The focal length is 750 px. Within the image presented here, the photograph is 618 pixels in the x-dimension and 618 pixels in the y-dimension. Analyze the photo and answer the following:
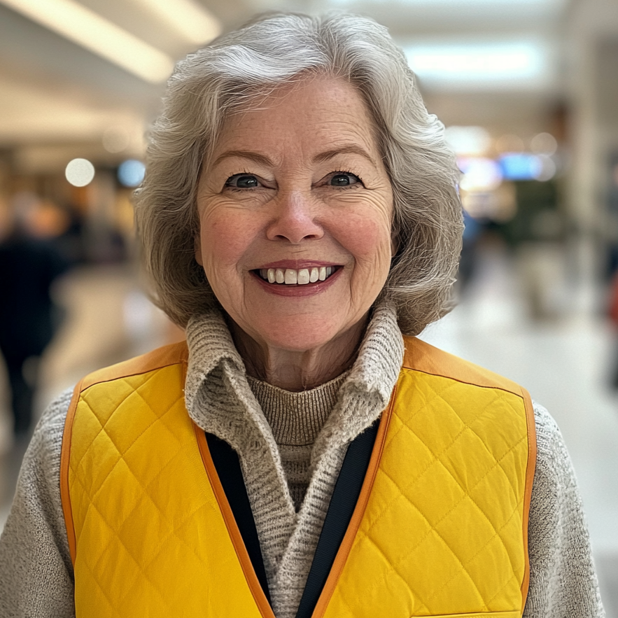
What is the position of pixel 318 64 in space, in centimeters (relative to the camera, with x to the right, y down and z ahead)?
(1, -34, 105)

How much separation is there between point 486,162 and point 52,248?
22.5 metres

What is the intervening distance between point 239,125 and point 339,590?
2.15ft

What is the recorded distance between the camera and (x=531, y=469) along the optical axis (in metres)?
1.10

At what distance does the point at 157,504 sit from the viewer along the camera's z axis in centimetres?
108

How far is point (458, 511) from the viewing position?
1.07 metres

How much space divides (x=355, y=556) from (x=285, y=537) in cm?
11

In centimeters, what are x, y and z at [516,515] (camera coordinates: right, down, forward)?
(30, 30, 109)

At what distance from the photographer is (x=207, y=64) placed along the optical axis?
3.51ft

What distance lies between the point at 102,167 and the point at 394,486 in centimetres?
621

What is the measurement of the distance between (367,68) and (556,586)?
0.82m

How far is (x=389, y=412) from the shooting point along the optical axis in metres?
1.12

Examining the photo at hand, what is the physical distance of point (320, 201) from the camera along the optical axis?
41.4 inches

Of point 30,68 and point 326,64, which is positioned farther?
point 30,68

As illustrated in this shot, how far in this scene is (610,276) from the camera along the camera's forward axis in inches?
344

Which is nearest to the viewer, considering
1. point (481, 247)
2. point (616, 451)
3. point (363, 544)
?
point (363, 544)

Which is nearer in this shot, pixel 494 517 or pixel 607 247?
pixel 494 517

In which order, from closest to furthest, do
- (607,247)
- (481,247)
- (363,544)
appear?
(363,544), (607,247), (481,247)

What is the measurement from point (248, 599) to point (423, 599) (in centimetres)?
24

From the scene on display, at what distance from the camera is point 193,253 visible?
4.14 feet

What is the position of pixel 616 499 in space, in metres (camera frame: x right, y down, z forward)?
(1.87, 1.16, 4.60)

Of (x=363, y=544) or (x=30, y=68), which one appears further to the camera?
(x=30, y=68)

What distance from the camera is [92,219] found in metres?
6.69
